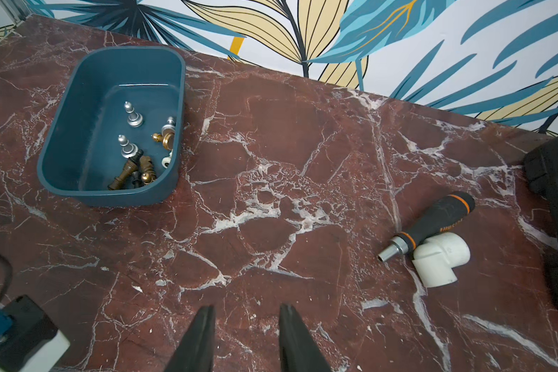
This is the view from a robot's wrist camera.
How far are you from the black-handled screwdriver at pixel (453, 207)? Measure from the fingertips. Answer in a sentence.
The distance from the fingertips to the black-handled screwdriver at pixel (453, 207) is 0.351 m.
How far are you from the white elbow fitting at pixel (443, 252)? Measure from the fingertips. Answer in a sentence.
The distance from the fingertips to the white elbow fitting at pixel (443, 252) is 0.307 m.
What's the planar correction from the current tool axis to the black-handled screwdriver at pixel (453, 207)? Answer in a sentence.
In the tool frame, pointing the fingers straight at the black-handled screwdriver at pixel (453, 207) calls for a shift of 0.272 m right and 0.081 m down.
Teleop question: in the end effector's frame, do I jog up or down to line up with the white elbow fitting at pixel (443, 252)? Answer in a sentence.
To aim directly at the white elbow fitting at pixel (443, 252), the end effector must shift, in its own frame, down.
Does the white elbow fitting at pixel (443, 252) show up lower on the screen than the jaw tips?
No.
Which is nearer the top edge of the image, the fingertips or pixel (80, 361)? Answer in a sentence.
The fingertips are nearer the top of the image than pixel (80, 361).
